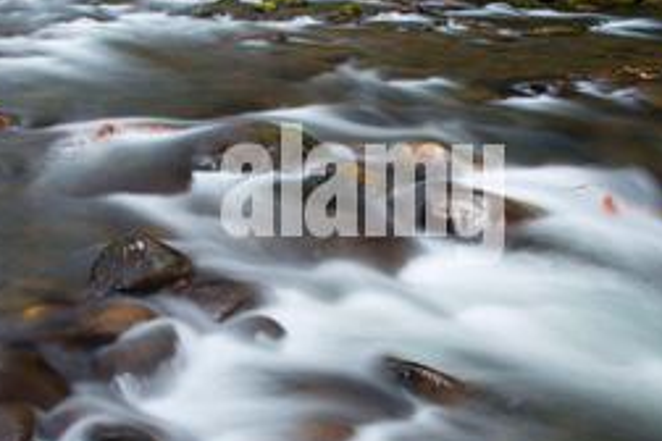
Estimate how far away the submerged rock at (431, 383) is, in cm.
366.2
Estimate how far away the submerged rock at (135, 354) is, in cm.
369.5
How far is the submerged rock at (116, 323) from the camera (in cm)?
386.5
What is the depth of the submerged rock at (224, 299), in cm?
419.1
